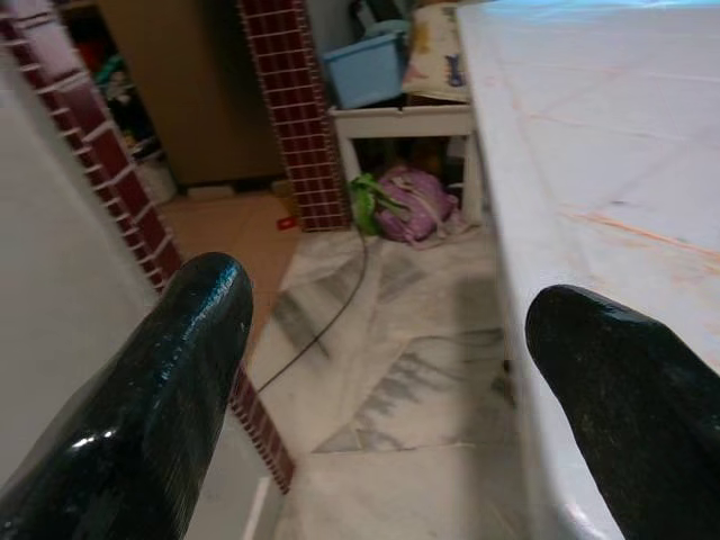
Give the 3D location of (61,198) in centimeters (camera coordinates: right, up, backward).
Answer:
(-30.7, 7.4, -46.0)

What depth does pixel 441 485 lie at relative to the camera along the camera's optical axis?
0.869 m

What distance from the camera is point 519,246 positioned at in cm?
27.1

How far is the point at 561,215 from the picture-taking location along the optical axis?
0.938 ft

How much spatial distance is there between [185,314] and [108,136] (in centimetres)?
51.1

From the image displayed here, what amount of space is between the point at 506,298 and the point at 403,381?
0.834 metres

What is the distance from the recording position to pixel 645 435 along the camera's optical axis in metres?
0.067

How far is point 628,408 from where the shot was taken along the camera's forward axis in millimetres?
71

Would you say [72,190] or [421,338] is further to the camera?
[421,338]

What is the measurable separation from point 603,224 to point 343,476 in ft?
2.618

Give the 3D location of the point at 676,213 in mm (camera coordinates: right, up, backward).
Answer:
(186, 34, -268)

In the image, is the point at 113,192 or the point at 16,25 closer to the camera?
the point at 16,25

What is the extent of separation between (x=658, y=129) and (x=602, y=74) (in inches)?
5.38

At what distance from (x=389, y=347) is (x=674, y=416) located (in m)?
1.079

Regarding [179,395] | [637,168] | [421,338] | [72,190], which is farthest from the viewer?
[421,338]

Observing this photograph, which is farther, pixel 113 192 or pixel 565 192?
pixel 113 192

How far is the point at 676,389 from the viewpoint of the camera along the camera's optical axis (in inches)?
2.50

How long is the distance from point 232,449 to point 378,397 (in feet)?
1.222

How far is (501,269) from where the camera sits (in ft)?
0.872

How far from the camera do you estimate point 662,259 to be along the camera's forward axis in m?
0.243

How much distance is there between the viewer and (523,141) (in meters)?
0.369

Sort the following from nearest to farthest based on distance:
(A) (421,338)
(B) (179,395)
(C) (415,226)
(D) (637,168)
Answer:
1. (B) (179,395)
2. (D) (637,168)
3. (A) (421,338)
4. (C) (415,226)

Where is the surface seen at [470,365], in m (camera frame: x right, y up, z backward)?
(0.247, -0.218, -1.051)
